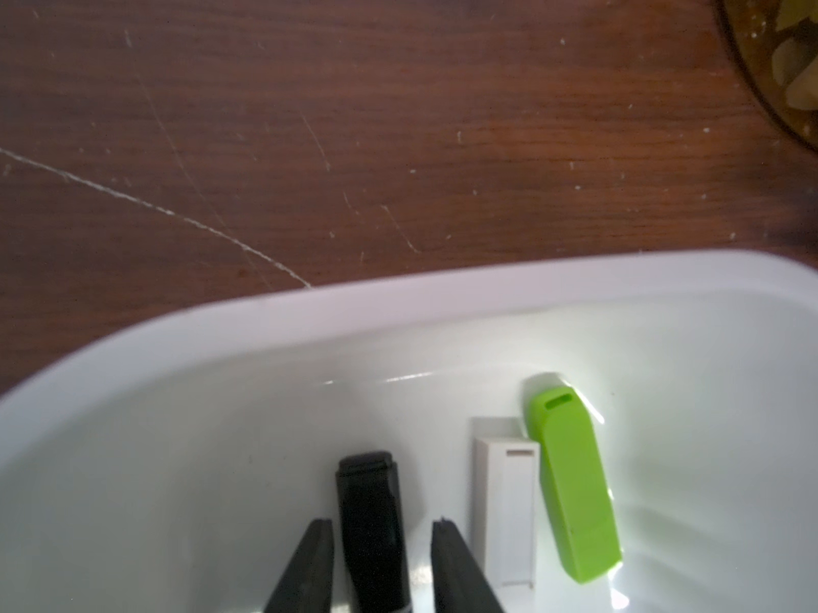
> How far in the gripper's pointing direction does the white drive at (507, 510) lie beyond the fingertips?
0.5cm
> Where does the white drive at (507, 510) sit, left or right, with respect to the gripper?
right
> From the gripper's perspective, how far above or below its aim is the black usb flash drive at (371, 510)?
up: 0.6cm
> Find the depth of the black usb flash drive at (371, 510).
9.2cm
